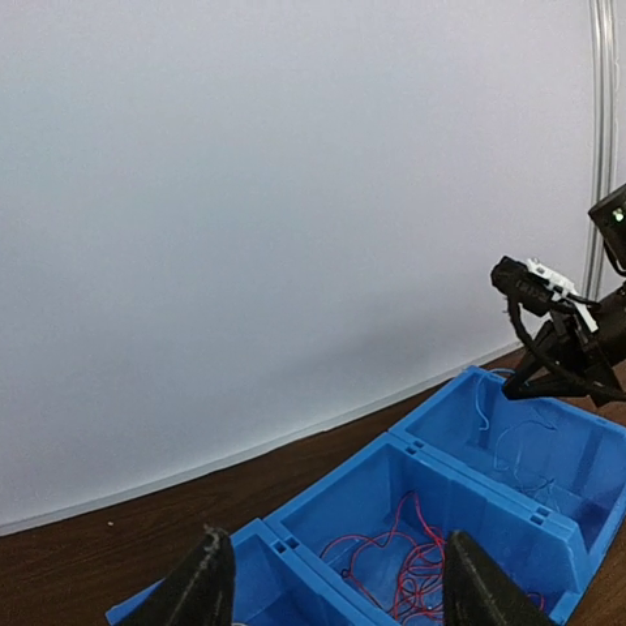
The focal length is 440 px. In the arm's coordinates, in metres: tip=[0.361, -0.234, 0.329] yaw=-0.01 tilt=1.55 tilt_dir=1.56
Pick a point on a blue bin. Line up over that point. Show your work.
Blue bin: at (288, 603)
Going straight down, the gripper lands: below the image
Error right in the image ≈ -0.078 m
Error up in the image ≈ 0.148 m
Image right, in the arm's axes = (cos(yaw), sin(yaw)) = (cos(-0.01), sin(-0.01)) = (1.000, -0.010)
Image up, in the arm's axes = (-sin(yaw), cos(yaw)) = (0.010, 1.000)
Move = error right × image right + error up × image up = -0.078 × (1.000, -0.010) + 0.148 × (0.010, 1.000) = (-0.077, 0.149) m
New position = tip + move = (0.361, -0.234) + (-0.077, 0.149) = (0.284, -0.085) m
Distance to move = √((-0.077)² + 0.149²) = 0.168 m
Already lined up (within 0.02 m)? 0.168 ≥ 0.02, so no
